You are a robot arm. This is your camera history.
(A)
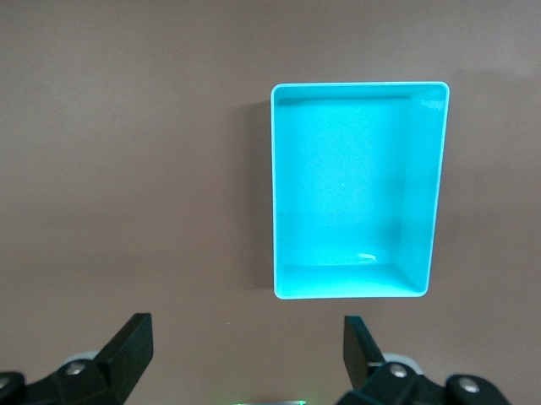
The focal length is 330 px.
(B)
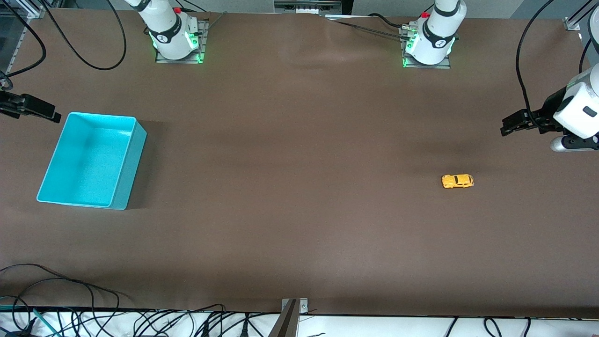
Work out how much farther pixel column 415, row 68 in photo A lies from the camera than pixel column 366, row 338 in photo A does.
15.7 inches

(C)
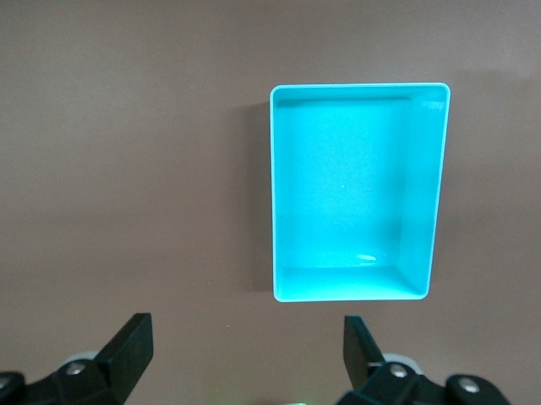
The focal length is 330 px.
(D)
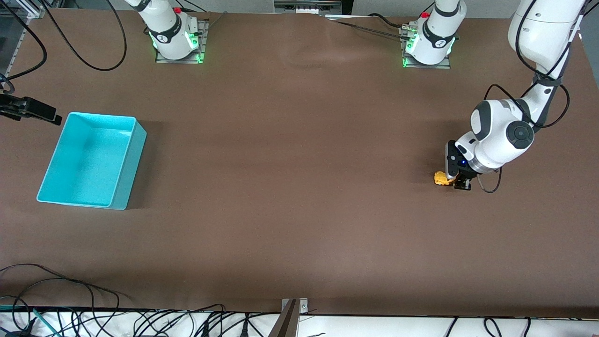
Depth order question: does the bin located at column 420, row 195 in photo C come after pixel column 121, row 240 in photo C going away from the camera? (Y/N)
N

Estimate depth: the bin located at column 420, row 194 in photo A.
19.7 inches

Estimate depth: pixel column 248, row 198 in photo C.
22.4 inches

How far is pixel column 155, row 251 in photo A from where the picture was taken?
23.6 inches

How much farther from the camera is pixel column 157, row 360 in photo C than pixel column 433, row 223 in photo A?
7.1 inches

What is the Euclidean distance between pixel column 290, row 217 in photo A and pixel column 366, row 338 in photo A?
18.0 inches

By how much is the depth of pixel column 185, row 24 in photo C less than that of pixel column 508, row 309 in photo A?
4.6 inches

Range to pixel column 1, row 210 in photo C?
22.7 inches

